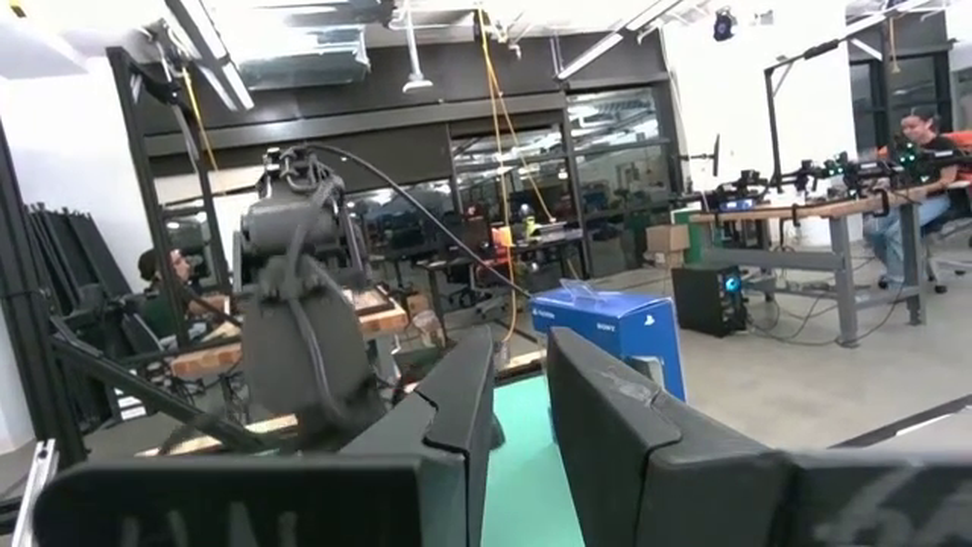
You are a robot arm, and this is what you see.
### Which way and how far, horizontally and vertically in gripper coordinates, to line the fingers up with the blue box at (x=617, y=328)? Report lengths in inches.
It's 4.4 in to the right and 6.0 in down.

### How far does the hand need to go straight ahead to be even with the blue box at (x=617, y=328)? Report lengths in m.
0.308 m ahead.

